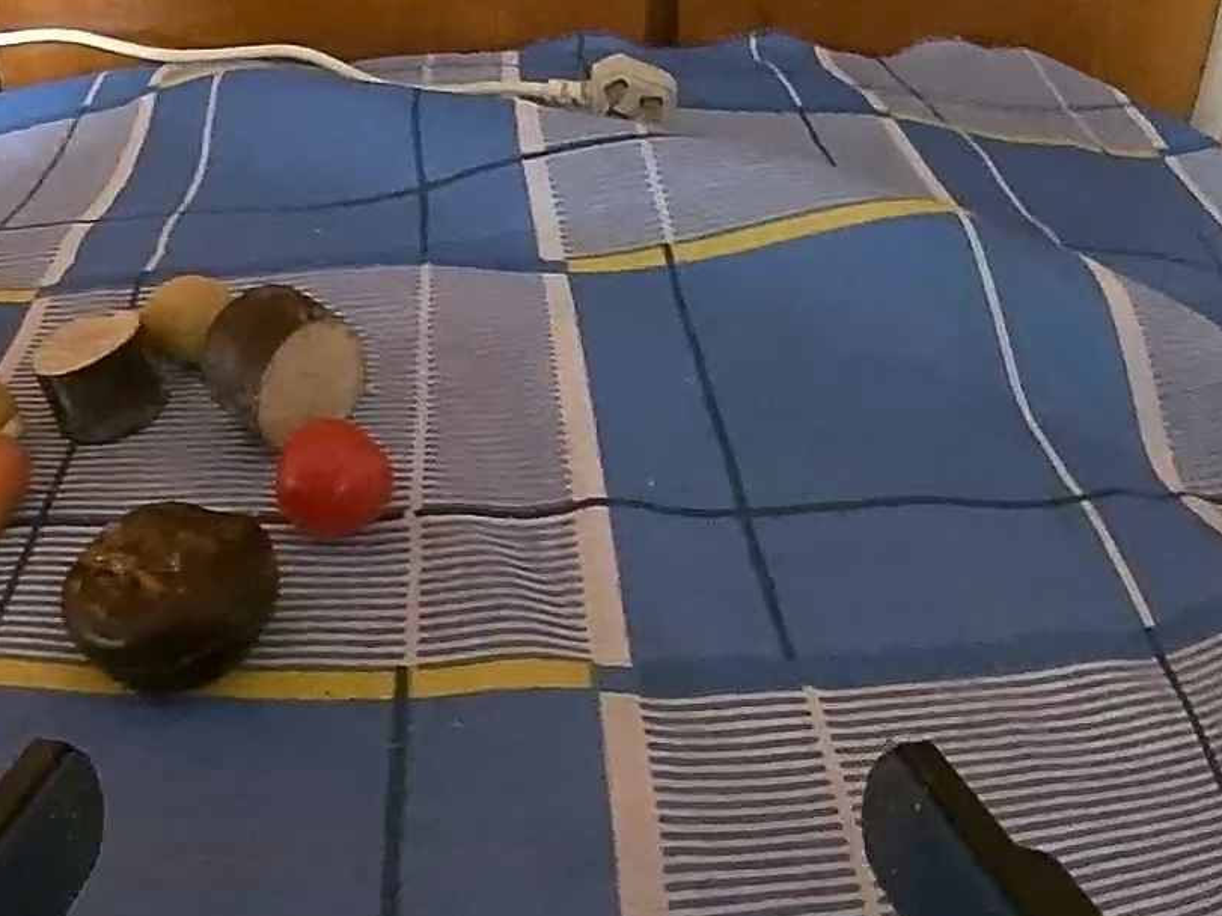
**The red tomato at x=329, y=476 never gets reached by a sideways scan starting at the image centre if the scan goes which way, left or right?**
right

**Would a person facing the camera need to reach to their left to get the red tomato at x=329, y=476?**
no

